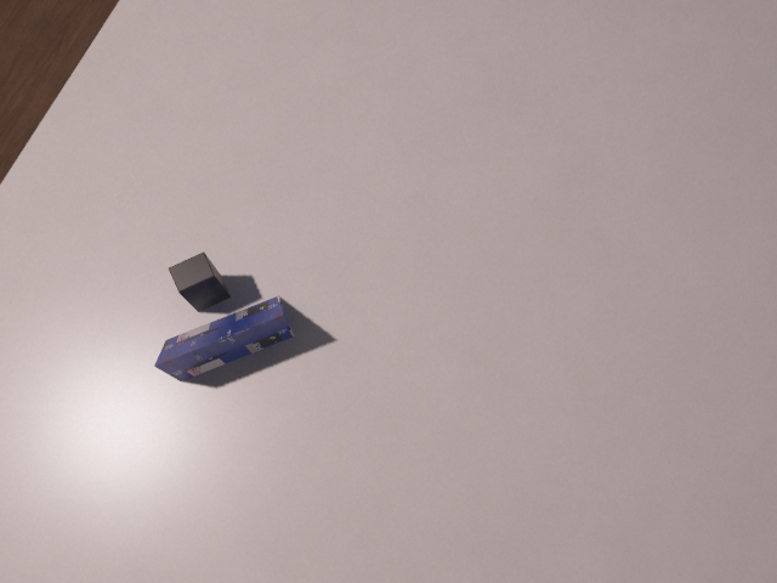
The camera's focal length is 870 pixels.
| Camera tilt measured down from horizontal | 77° |
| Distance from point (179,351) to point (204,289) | 6 cm |
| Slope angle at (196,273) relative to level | 0° |
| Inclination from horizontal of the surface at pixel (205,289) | 90° |
